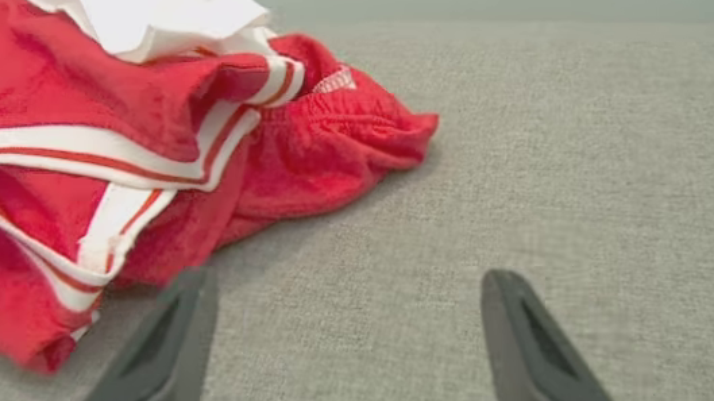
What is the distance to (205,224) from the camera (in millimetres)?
241

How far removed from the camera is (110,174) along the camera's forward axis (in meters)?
0.226

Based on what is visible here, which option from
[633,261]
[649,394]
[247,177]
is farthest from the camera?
[247,177]

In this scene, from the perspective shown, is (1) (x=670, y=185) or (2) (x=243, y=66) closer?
(2) (x=243, y=66)

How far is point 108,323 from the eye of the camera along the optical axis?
0.782 feet

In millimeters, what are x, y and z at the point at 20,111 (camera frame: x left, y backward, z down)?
(121, -235, -32)

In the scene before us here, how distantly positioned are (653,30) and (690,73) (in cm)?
8.2

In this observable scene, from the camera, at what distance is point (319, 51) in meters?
0.283

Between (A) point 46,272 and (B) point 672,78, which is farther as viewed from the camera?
(B) point 672,78

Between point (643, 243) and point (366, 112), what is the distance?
11.7cm

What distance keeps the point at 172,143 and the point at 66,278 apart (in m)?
0.054

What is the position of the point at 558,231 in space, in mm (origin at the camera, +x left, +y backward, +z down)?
(-76, -252, 12)

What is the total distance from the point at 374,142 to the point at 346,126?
1.4 centimetres

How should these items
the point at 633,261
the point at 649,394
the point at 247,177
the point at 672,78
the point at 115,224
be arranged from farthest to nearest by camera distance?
the point at 672,78 → the point at 247,177 → the point at 633,261 → the point at 115,224 → the point at 649,394

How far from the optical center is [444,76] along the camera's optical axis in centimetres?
37.2

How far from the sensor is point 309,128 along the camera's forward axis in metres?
0.269

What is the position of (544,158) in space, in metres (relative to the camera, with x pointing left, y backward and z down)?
(-0.081, -0.290, -0.018)

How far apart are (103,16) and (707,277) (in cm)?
22.4

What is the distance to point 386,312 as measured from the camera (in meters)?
0.228

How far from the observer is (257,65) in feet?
0.720

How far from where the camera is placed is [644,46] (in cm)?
38.8

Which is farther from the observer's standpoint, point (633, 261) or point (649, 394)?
point (633, 261)

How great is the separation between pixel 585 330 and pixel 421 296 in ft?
0.180
